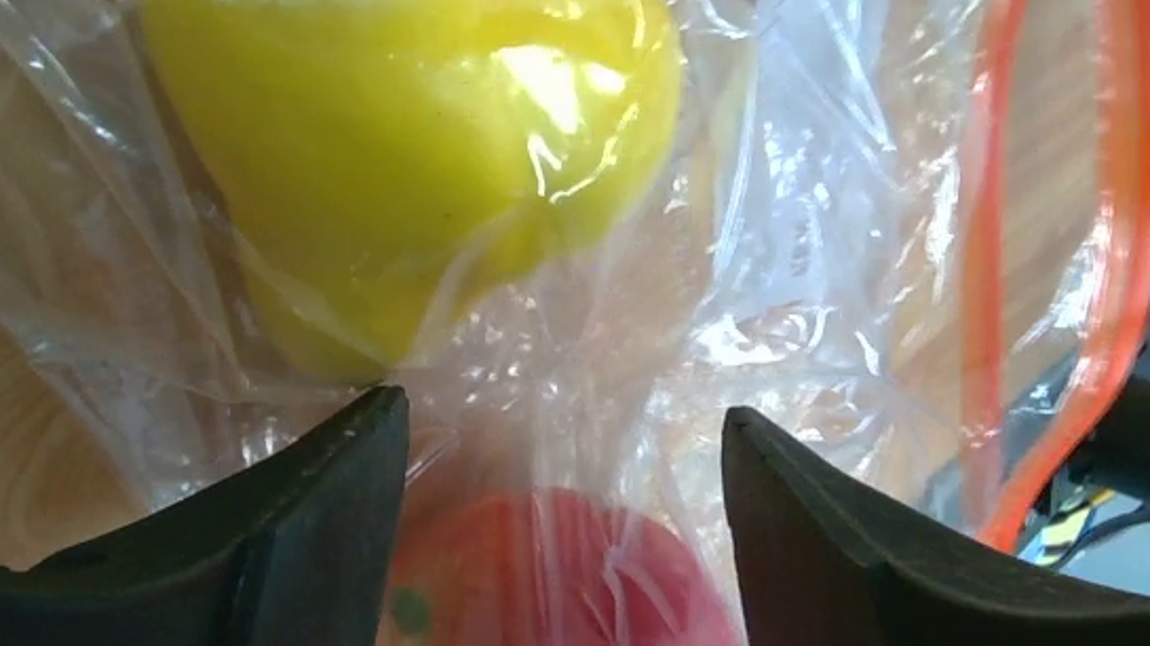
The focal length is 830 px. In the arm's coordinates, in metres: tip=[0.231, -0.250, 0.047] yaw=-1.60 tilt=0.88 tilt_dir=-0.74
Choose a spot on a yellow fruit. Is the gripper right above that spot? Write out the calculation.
Yellow fruit: at (414, 62)
Where the gripper would land: (456, 363)
Error right in the picture ≈ -0.042 m
Error up in the picture ≈ 0.059 m
Picture right, in the arm's axes = (cos(yaw), sin(yaw)) = (cos(-1.60), sin(-1.60)) = (-0.029, -1.000)
Picture up, in the arm's axes = (-sin(yaw), cos(yaw)) = (1.000, -0.029)
Move = error right * picture right + error up * picture up = -0.042 * (-0.029, -1.000) + 0.059 * (1.000, -0.029) = (0.060, 0.040) m
New position = tip + move = (0.231, -0.250) + (0.060, 0.040) = (0.291, -0.210) m
Distance to move = sqrt(0.060^2 + 0.040^2) = 0.072 m
Lined up (within 0.02 m)? 0.072 >= 0.02, so no
